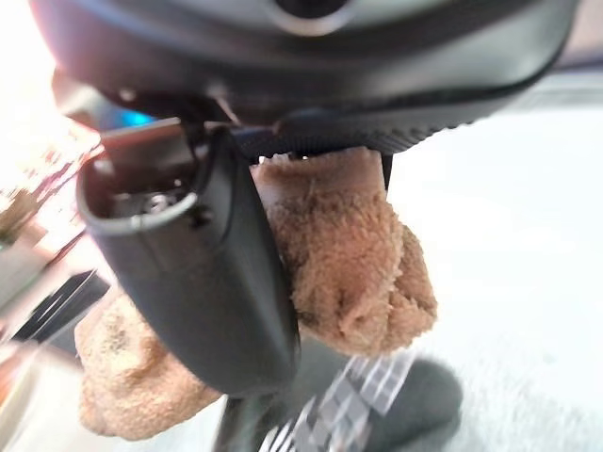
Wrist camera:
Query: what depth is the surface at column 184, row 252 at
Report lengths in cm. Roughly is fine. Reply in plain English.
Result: From the lens, the surface at column 184, row 252 is about 6 cm away.
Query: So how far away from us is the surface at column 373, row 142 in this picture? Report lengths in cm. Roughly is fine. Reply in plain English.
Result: From the viewpoint of this photo, the surface at column 373, row 142 is 8 cm away.
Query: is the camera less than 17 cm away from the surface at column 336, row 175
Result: Yes.
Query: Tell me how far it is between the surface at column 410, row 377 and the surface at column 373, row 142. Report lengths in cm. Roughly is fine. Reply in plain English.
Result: Going straight from the surface at column 410, row 377 to the surface at column 373, row 142 covers 12 cm.
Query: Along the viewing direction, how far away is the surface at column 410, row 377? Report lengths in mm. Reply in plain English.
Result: Along the camera's viewing axis, the surface at column 410, row 377 is 139 mm out.
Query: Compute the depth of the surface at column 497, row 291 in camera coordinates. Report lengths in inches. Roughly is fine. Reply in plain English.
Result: The estimated depth of the surface at column 497, row 291 from the camera is 7 in.
